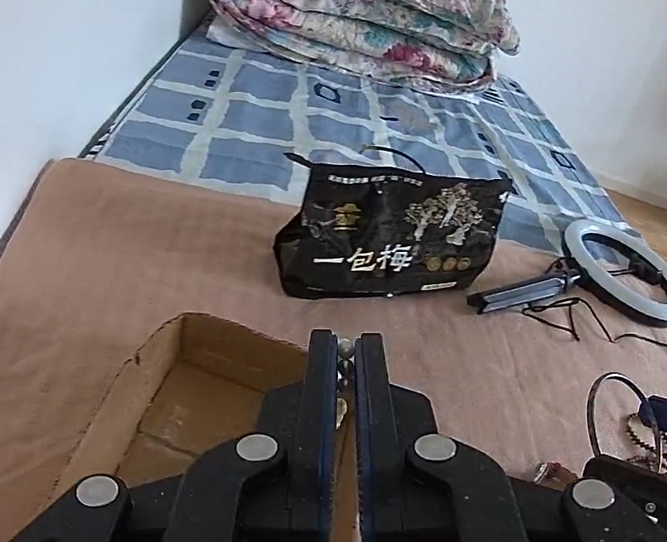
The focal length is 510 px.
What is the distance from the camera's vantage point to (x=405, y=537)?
65 millimetres

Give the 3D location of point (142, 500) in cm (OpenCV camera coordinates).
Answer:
(-2.9, 3.6, 6.9)

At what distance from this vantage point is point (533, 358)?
21.38 inches

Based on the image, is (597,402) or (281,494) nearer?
(281,494)

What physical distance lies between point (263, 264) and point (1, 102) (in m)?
0.320

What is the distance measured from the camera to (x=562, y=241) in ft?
2.507

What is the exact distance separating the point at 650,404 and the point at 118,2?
0.763 metres

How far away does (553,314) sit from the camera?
0.614 metres

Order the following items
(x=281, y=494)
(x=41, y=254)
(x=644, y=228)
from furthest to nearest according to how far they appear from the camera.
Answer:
(x=644, y=228) → (x=41, y=254) → (x=281, y=494)

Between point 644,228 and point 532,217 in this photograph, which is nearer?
point 532,217

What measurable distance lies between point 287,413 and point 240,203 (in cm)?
53.2

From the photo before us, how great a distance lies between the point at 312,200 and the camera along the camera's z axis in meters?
0.461

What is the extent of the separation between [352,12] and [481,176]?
18.89 inches

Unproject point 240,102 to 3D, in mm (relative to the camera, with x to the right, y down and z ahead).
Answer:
(-166, -297, 863)

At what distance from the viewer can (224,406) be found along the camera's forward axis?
0.394m

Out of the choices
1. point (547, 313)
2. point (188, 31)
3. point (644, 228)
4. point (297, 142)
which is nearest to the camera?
point (547, 313)

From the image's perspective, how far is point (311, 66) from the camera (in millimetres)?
1090

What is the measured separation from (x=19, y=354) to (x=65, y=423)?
0.261 feet

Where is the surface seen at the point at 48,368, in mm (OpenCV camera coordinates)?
(-234, 85, 371)

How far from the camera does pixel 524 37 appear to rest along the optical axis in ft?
4.934

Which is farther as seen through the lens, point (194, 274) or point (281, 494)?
point (194, 274)

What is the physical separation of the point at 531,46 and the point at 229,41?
1.060m

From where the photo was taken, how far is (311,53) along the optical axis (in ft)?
3.535
